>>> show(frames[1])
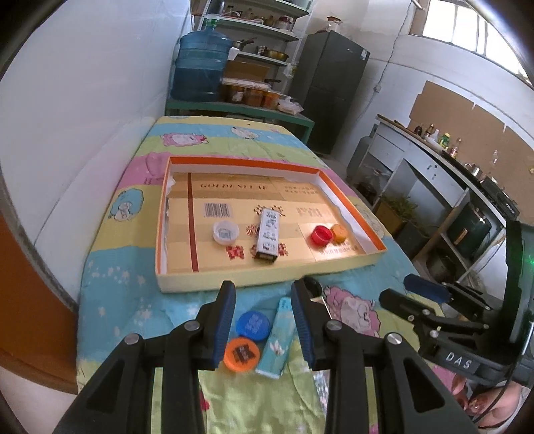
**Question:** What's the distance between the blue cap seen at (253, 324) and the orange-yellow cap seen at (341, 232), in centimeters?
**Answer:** 19.9 centimeters

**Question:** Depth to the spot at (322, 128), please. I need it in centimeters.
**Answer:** 202.2 centimeters

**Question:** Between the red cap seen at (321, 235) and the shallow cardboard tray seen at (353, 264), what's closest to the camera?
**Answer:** the shallow cardboard tray

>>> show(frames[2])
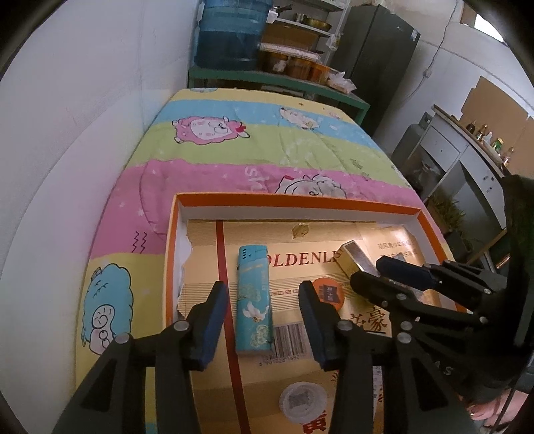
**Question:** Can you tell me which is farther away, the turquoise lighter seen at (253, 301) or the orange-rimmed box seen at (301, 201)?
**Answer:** the orange-rimmed box

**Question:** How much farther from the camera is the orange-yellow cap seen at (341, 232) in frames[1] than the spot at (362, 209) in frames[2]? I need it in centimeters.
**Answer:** 9.3 centimeters

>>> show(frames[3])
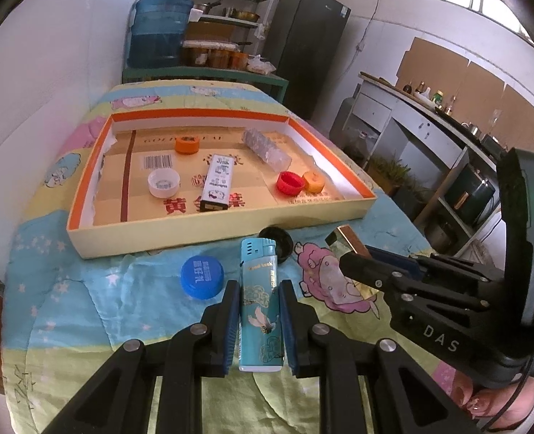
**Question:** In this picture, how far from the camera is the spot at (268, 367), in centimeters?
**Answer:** 8.8 centimeters

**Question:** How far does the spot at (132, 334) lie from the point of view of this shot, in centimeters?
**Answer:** 10.2 centimeters

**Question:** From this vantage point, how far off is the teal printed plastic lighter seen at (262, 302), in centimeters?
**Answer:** 11.0 centimeters

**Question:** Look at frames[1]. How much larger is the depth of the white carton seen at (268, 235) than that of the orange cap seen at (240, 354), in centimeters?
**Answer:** 10.4 centimeters

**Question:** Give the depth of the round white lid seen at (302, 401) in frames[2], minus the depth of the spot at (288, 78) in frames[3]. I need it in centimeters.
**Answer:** -173.3 centimeters

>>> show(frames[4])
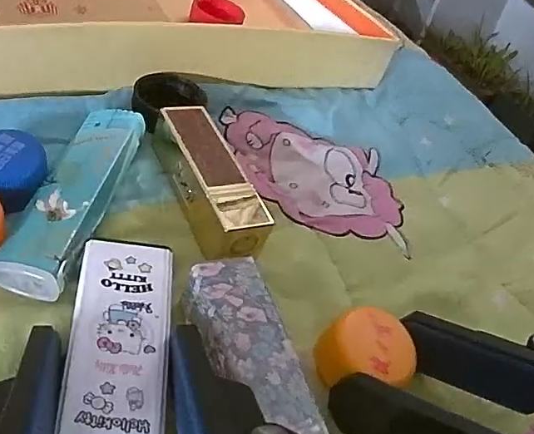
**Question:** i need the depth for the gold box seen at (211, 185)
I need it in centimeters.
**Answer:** 16.0 centimeters

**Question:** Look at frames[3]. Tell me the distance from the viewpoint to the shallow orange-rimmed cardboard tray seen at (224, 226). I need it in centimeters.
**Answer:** 16.1 centimeters

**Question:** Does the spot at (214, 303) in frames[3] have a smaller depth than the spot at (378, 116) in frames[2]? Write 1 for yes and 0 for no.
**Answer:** 1

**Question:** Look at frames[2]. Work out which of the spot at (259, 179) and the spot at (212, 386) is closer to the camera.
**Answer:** the spot at (212, 386)

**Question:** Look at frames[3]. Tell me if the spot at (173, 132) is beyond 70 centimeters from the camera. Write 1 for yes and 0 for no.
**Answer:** 0

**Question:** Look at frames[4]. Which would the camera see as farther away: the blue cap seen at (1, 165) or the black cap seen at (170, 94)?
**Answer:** the black cap

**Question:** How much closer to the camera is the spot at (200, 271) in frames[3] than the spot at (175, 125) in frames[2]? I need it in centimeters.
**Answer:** 14.1 centimeters

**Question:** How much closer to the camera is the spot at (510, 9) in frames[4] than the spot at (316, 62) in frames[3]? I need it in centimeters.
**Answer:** 31.7 centimeters

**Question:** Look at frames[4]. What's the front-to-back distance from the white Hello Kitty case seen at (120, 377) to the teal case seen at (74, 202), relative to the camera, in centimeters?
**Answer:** 3.2 centimeters

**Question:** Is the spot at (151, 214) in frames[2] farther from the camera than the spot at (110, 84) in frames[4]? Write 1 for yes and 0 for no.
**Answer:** 0

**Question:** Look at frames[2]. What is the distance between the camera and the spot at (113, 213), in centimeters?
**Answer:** 16.3 centimeters

